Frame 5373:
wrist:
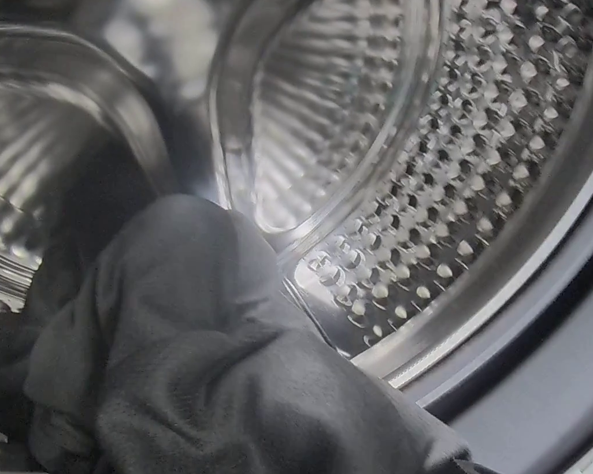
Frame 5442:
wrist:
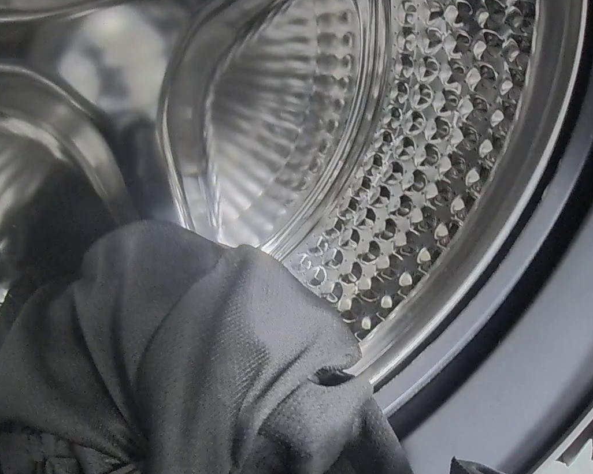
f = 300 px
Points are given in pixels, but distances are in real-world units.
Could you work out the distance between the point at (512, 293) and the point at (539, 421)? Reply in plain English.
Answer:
My estimate is 5.7 cm.
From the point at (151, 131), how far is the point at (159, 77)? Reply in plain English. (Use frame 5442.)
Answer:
roughly 4.1 cm
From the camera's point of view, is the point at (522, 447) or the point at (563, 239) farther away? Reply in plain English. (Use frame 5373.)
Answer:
The point at (563, 239), it's more distant.
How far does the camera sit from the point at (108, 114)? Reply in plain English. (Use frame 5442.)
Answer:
20.3 cm or so.
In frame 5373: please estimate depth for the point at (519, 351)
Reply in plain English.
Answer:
Maybe 10.6 cm.
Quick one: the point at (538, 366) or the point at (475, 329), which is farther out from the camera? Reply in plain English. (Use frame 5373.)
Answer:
The point at (475, 329) is further away.
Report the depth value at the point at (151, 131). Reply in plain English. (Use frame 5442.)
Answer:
Estimated at 21.8 cm.
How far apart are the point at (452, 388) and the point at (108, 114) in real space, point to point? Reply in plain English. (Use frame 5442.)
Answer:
27.7 cm
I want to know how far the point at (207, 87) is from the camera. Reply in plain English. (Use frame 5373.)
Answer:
About 21.5 cm.
